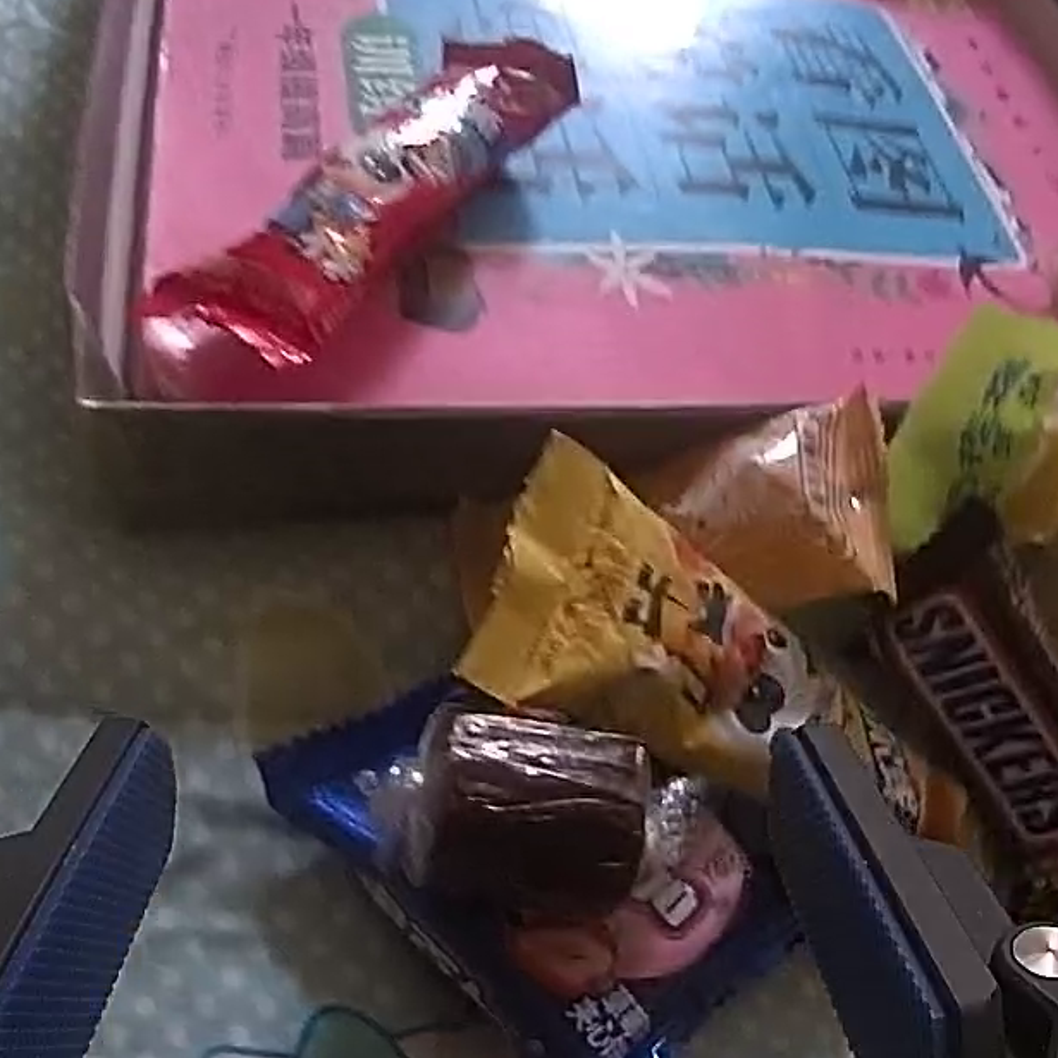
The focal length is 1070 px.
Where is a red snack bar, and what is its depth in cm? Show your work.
Position in the image: (358, 219)
Endpoints: (314, 169), (398, 274)
Size in pixels = sqrt((398 - 314)**2 + (274 - 169)**2) = 134 px
Real size ~ 2.5 cm
Distance = focal length * real size / size in pixels = 1070 * 2.5 / 134 = 20.0 cm
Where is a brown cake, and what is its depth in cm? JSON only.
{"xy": [537, 795], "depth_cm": 12.9}
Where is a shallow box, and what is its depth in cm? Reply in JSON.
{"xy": [116, 245], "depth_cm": 19.2}
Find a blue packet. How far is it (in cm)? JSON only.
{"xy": [589, 976], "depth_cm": 13.8}
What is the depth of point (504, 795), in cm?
12.8
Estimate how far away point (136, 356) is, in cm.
17.9
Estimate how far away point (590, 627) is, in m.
0.146
